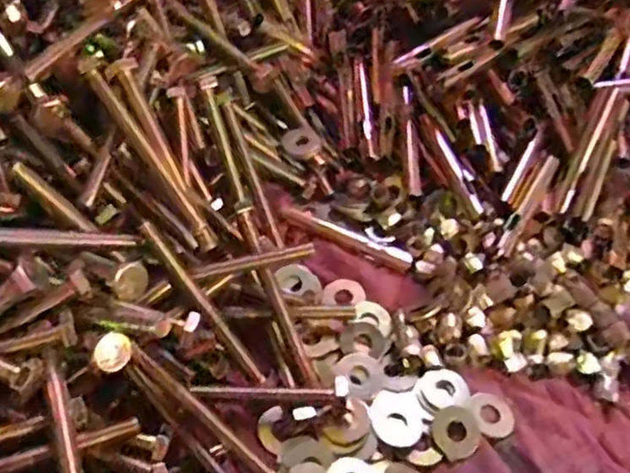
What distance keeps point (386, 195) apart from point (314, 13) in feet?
0.46

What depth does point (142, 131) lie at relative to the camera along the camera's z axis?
0.32 m

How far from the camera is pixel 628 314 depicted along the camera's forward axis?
376 millimetres

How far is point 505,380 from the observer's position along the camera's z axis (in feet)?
1.18

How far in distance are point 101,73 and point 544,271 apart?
263 millimetres

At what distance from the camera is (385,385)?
1.114 feet

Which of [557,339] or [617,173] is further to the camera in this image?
[617,173]

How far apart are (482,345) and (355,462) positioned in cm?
9.9

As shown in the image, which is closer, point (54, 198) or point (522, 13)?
point (54, 198)

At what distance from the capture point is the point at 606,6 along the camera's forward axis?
0.47m

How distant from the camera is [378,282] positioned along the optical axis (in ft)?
1.26

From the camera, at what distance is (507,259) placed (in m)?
0.38

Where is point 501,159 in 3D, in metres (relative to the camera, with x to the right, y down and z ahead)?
(0.119, -0.049, 0.431)

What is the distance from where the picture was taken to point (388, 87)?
1.459 feet

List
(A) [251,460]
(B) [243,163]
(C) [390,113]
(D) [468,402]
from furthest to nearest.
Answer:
(C) [390,113], (B) [243,163], (D) [468,402], (A) [251,460]

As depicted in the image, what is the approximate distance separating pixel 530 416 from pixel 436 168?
0.523 ft

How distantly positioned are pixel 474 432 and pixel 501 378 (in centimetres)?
4.2

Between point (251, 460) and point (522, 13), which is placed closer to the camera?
point (251, 460)

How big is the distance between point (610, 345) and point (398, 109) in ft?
0.63

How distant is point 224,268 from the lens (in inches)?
13.10

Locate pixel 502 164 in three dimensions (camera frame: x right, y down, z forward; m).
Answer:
(0.118, -0.046, 0.426)

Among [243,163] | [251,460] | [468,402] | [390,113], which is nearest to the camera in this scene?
[251,460]

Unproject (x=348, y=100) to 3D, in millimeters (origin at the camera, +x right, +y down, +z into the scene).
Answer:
(22, -92, 444)
